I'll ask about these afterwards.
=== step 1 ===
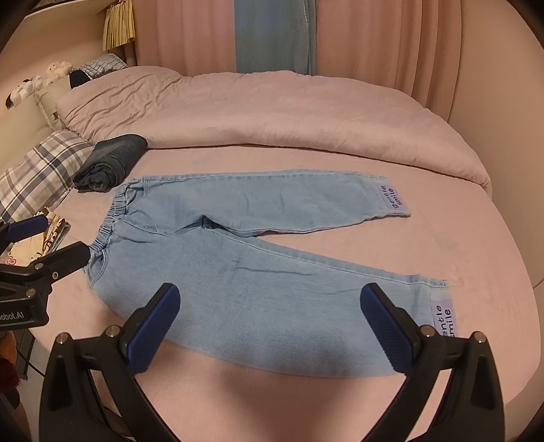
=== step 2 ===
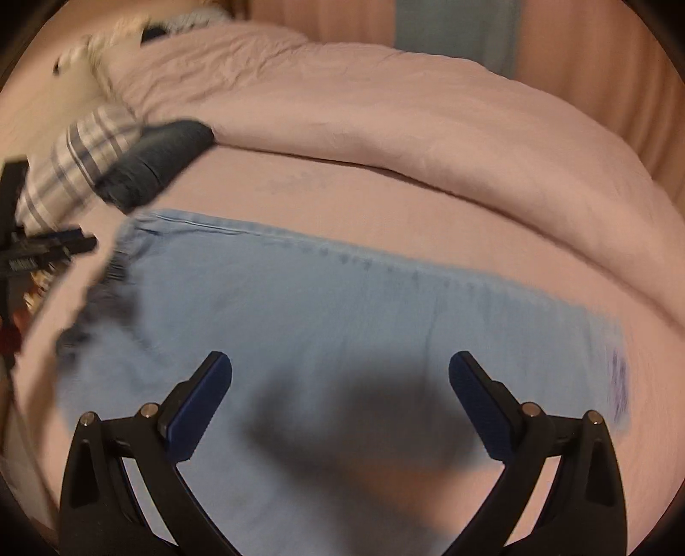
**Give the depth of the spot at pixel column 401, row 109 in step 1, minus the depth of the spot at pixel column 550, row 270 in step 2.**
43.4 cm

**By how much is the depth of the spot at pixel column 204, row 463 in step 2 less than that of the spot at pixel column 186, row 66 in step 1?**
94.5 cm

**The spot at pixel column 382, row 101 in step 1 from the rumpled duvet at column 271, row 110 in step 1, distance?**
52.5 cm

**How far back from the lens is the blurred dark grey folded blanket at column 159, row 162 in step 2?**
32.5 cm

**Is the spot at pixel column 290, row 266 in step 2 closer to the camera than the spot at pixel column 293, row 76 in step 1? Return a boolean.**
true

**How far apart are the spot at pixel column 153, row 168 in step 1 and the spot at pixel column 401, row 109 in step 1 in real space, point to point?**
90.9 cm

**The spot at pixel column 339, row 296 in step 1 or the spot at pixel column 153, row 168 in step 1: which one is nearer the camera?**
the spot at pixel column 339, row 296 in step 1

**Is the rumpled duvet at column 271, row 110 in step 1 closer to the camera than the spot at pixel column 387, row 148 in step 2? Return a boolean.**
false

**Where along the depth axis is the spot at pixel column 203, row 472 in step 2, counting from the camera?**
14.0 cm

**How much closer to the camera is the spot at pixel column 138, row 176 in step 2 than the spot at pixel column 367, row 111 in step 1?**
30.6 cm

